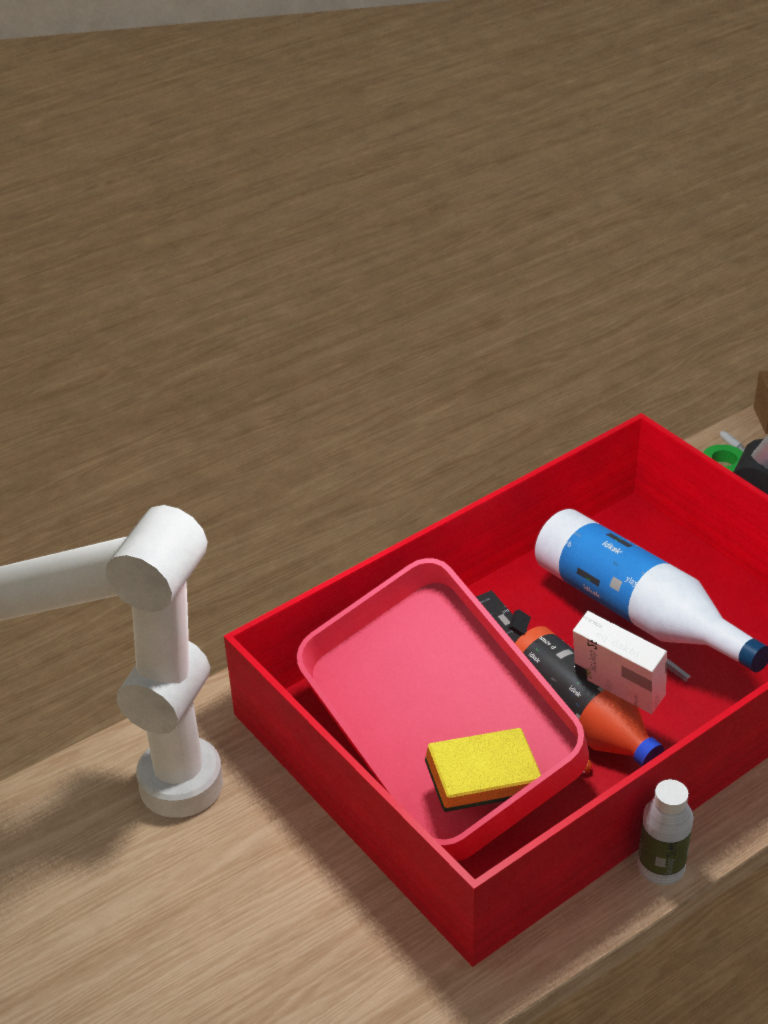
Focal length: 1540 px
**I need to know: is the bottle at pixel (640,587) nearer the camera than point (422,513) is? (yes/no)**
yes

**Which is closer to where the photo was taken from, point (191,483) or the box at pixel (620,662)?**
the box at pixel (620,662)

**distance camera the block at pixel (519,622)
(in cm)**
About 165 cm from the camera.

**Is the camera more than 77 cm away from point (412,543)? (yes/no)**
yes

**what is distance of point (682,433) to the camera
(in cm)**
311 cm.

